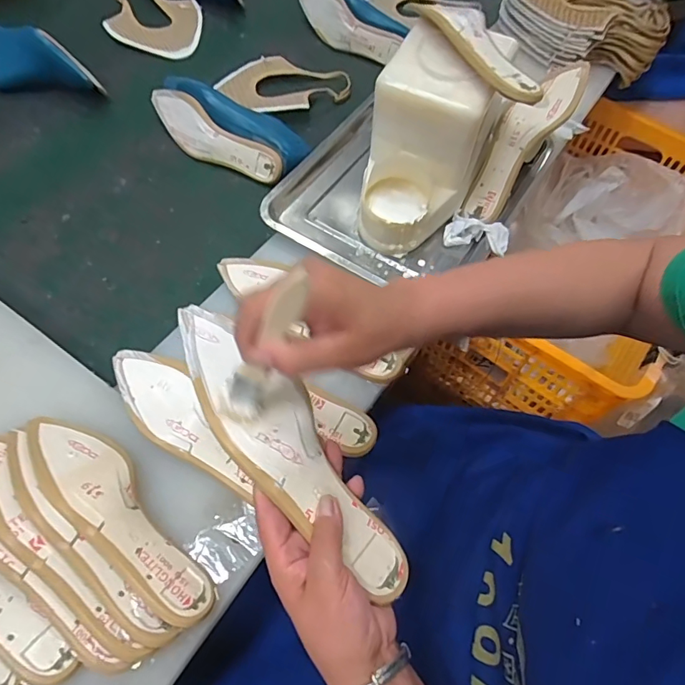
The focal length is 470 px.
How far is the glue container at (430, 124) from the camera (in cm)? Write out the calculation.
Endpoints: (457, 52), (373, 249)
True size ≈ 26.4 cm
Apparent size = √((457 − 373)² + (249 − 52)²) = 214 px
Distance = focal length × true size / apparent size = 470 × 26.4 / 214 = 58.0 cm
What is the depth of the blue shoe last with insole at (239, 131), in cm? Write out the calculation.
Endpoints: (151, 95), (297, 165)
True size ≈ 25.9 cm
Apparent size = √((297 − 151)² + (165 − 95)²) = 162 px
Distance = focal length × true size / apparent size = 470 × 25.9 / 162 = 75.1 cm
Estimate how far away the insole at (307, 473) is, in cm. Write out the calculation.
Endpoints: (185, 307), (394, 600)
True size ≈ 27.3 cm
Apparent size = √((394 − 185)² + (600 − 307)²) = 360 px
Distance = focal length × true size / apparent size = 470 × 27.3 / 360 = 35.6 cm
